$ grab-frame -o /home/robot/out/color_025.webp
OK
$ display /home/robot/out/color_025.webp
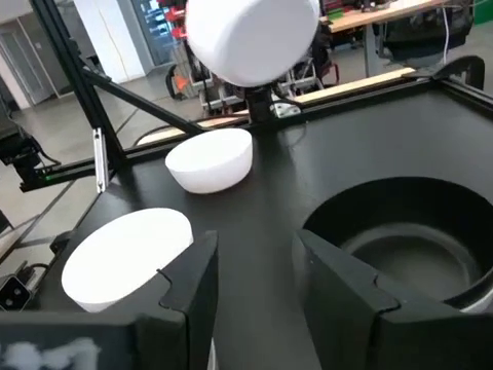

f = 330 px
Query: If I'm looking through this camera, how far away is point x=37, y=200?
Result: That's 2.97m.
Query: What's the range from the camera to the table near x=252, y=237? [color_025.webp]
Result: The depth is 0.44m.
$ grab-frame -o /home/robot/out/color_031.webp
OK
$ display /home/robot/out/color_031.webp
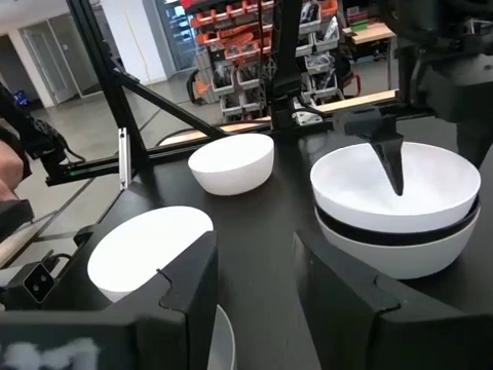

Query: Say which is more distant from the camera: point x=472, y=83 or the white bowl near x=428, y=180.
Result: The white bowl near x=428, y=180, by depth.
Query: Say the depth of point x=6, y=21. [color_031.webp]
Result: Its depth is about 4.37m.
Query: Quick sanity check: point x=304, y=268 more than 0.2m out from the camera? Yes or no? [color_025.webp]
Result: no
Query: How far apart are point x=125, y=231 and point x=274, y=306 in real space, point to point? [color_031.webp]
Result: About 0.23m, straight-line.
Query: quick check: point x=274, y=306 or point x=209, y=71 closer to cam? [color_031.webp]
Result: Looks like point x=274, y=306.
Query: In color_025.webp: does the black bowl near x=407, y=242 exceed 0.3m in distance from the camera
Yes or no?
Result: yes
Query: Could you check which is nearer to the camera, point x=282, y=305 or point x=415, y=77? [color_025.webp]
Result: Point x=282, y=305 is nearer the lens.
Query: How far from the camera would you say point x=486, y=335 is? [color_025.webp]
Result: About 0.04m from the camera.
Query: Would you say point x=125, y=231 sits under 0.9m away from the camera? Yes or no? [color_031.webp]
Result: yes
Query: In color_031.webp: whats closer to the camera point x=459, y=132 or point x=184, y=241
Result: Point x=459, y=132 sits closer.
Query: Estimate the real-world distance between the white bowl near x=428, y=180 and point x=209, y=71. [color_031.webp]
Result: Roughly 2.21m in a straight line.
